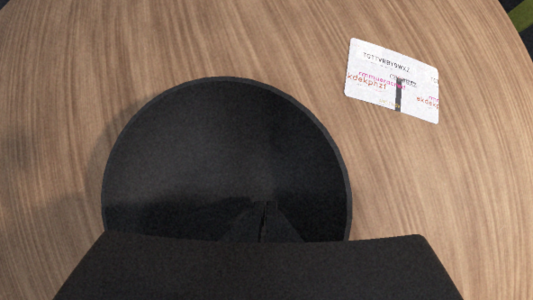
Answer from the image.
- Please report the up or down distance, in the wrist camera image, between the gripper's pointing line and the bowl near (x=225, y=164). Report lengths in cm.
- 1.6 cm up
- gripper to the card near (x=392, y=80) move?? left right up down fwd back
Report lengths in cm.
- 9.7 cm right, then 7.0 cm up, then 6.5 cm forward
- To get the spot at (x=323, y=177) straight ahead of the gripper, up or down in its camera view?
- up
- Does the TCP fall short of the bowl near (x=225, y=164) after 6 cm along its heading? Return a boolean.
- false
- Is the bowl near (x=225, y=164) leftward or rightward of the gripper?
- left
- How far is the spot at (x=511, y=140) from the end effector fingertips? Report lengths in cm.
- 26.2 cm
